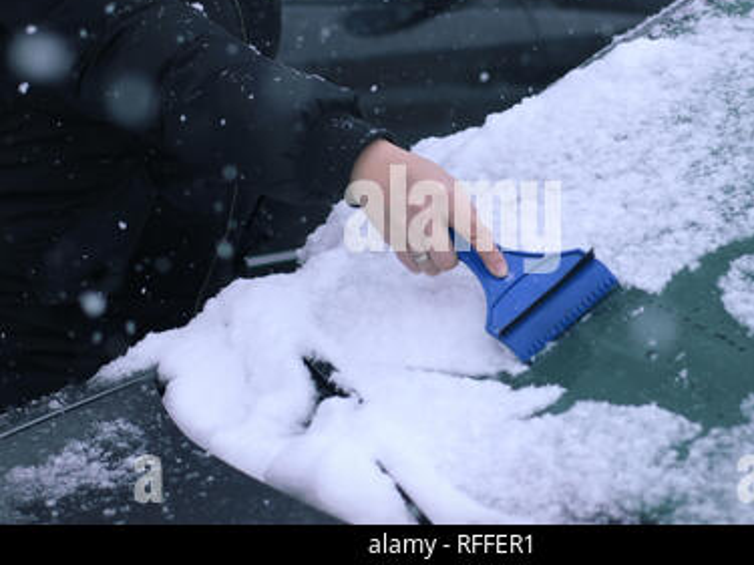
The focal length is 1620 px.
Query: The blue ice scraper is how far from the camera?
[A] 0.26m
[B] 0.45m
[C] 0.79m
[D] 1.38m
Result: [D] 1.38m
